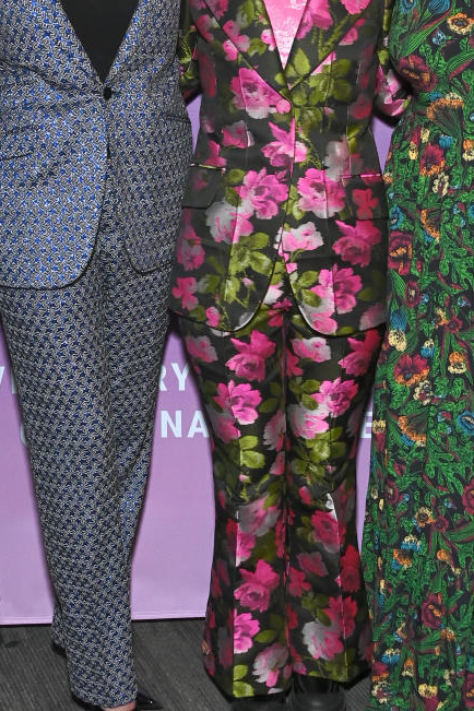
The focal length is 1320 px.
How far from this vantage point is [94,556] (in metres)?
2.78

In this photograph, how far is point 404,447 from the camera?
2.71 metres

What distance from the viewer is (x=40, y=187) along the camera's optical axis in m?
2.55

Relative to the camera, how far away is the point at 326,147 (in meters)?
2.56

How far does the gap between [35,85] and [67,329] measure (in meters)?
0.48

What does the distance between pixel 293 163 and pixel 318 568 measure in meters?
0.87

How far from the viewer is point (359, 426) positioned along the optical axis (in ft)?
9.25

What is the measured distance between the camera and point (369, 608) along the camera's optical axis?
116 inches

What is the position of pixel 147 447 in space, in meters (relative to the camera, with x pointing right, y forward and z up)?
(-0.20, 2.97, -0.20)

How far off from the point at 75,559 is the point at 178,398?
63 centimetres

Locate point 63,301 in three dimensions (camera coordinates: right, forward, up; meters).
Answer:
(-0.34, 2.61, 0.11)

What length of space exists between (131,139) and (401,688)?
1272mm

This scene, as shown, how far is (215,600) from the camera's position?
9.62ft

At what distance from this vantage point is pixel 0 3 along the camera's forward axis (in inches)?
98.0

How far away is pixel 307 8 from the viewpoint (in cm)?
251

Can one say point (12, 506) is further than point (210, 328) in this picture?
Yes

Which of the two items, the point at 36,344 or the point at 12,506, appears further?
the point at 12,506

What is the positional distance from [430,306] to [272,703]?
94 cm

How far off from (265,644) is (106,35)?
132 centimetres

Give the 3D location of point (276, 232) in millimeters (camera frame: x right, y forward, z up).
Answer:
(78, 2566, 240)
